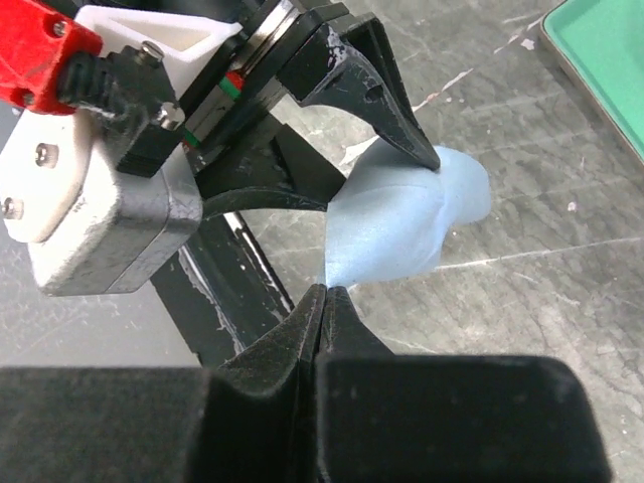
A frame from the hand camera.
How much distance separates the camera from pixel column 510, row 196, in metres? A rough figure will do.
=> Roughly 0.30m.
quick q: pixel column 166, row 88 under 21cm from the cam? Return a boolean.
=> True
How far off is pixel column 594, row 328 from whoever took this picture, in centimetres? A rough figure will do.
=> Roughly 29cm.
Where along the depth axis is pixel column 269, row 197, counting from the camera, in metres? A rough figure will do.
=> Roughly 0.19m.
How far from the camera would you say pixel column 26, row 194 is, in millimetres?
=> Roughly 105mm.
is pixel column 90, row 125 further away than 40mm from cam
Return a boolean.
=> True
